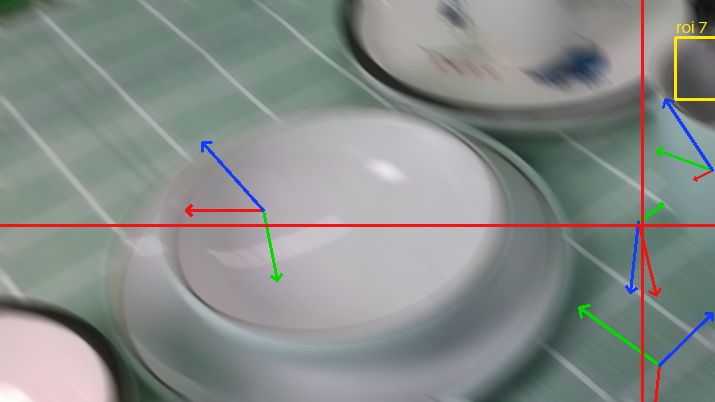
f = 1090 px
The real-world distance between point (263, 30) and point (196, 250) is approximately 21 centimetres.
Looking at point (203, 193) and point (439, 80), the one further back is point (439, 80).
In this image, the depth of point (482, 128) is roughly 52 centimetres.
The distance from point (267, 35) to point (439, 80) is 11 centimetres.
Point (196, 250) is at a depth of 43 centimetres.
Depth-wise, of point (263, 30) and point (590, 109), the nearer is point (590, 109).
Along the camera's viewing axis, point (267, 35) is 60 centimetres out.
